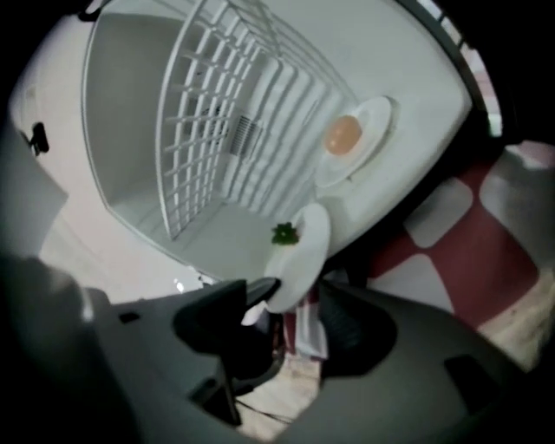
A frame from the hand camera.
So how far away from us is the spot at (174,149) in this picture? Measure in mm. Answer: 120
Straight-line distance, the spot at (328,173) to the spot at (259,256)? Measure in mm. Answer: 214
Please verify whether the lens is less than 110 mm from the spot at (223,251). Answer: No
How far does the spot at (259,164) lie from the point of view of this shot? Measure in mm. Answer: 278
